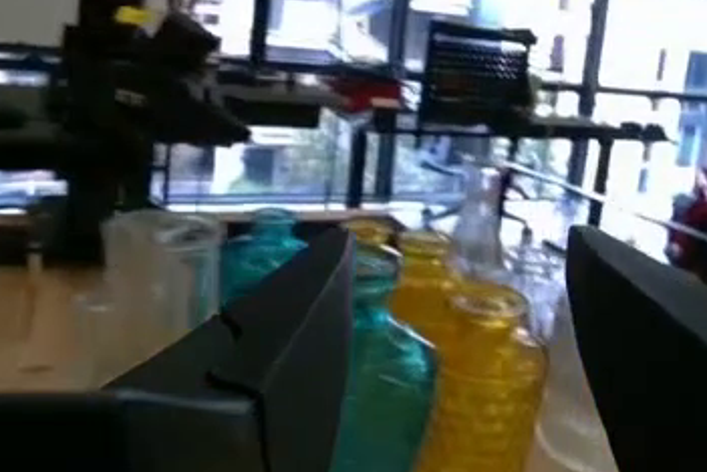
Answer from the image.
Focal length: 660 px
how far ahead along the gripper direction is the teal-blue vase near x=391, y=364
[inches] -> 5.1 inches
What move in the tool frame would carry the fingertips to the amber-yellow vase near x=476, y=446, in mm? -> 26 millimeters right, 194 millimeters down, 149 millimeters forward
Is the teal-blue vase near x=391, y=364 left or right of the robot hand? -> Left
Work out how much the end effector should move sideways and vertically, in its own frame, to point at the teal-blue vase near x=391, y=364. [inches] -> 0.6 inches left, 5.0 inches down
